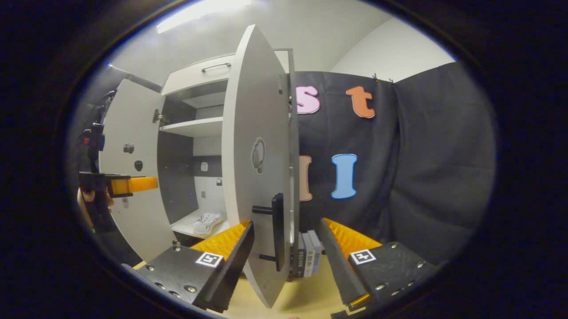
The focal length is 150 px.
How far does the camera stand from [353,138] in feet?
2.578

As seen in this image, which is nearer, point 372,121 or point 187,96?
point 187,96

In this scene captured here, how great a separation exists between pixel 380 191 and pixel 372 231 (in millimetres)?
348

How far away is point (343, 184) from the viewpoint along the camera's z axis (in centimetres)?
80.4

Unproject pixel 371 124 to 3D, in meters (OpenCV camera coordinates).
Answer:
(0.546, -0.275, 0.751)

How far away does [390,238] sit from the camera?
25.11 inches

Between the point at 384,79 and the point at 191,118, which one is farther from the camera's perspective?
the point at 384,79

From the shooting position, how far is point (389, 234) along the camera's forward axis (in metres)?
0.662

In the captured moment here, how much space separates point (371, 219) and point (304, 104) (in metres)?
0.985

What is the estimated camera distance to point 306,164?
86.7 centimetres

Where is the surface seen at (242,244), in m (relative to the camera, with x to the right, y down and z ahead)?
(-0.036, 0.079, 0.098)

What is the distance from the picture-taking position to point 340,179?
80.9 cm

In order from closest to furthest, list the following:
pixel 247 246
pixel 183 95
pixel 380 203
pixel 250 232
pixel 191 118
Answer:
pixel 247 246
pixel 250 232
pixel 183 95
pixel 191 118
pixel 380 203

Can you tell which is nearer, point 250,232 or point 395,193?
point 250,232

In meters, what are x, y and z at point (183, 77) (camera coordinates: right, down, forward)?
(-0.420, -0.400, 0.366)

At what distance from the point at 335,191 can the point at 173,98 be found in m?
1.037

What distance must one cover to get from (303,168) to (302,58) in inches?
79.31

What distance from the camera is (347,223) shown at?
80.0cm

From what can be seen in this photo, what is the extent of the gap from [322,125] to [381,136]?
39.3cm

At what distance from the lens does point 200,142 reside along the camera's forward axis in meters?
0.663

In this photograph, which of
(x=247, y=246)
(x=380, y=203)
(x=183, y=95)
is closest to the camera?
(x=247, y=246)

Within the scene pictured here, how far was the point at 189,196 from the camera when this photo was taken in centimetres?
60.4

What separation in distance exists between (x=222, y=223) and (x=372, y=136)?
98.1 cm
